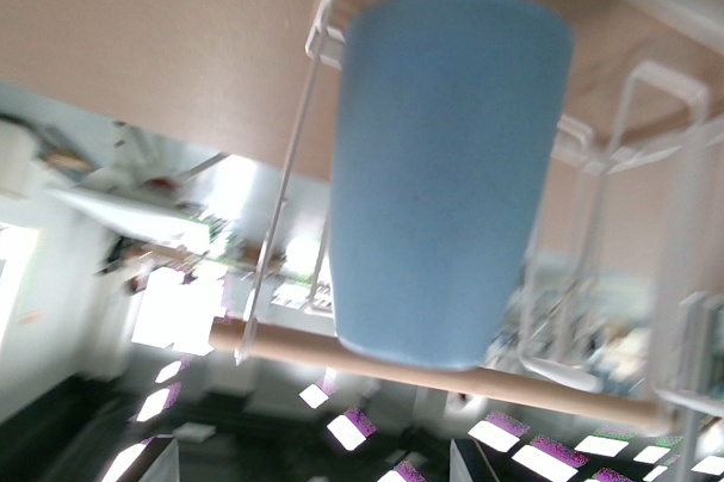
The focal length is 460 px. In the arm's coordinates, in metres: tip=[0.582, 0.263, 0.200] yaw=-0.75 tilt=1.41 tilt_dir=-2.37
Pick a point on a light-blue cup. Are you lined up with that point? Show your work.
Light-blue cup: at (445, 183)
Where the gripper would land if lowered straight down: (342, 339)
Offset right in the picture ≈ 0.018 m
Offset up in the picture ≈ 0.038 m
Picture right, in the arm's axes = (cos(yaw), sin(yaw)) = (cos(-0.75), sin(-0.75)) = (0.732, -0.682)
Picture up, in the arm's axes = (-sin(yaw), cos(yaw)) = (0.682, 0.732)
Move = offset right × picture right + offset up × picture up = 0.018 × (0.732, -0.682) + 0.038 × (0.682, 0.732) = (0.039, 0.016) m
Target = tip + move = (0.582, 0.263) + (0.039, 0.016) = (0.621, 0.279) m
Length of the move = √(0.039² + 0.016²) = 0.042 m
Lined up (within 0.02 m)? 0.042 ≥ 0.02, so no
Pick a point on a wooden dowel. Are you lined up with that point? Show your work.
Wooden dowel: at (319, 347)
Where the gripper would land if lowered straight down: (342, 339)
Offset right in the picture ≈ -0.008 m
Offset up in the picture ≈ -0.020 m
Picture right, in the arm's axes = (cos(yaw), sin(yaw)) = (cos(-0.75), sin(-0.75)) = (0.732, -0.682)
Picture up, in the arm's axes = (-sin(yaw), cos(yaw)) = (0.682, 0.732)
Move = offset right × picture right + offset up × picture up = -0.008 × (0.732, -0.682) + (-0.020) × (0.682, 0.732) = (-0.019, -0.009) m
Target = tip + move = (0.582, 0.263) + (-0.019, -0.009) = (0.563, 0.254) m
Length of the move = √((-0.019)² + (-0.009)²) = 0.021 m
Lined up (within 0.02 m)? 0.021 ≥ 0.02, so no
